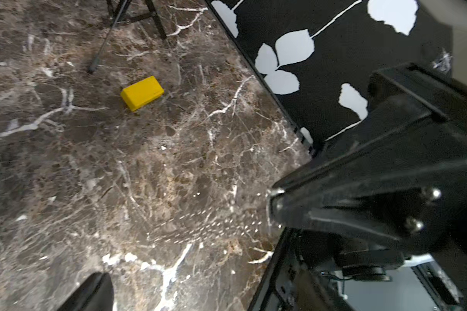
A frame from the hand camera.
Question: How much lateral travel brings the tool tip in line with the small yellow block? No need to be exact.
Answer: Left 8 centimetres

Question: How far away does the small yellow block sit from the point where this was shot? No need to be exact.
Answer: 37 centimetres

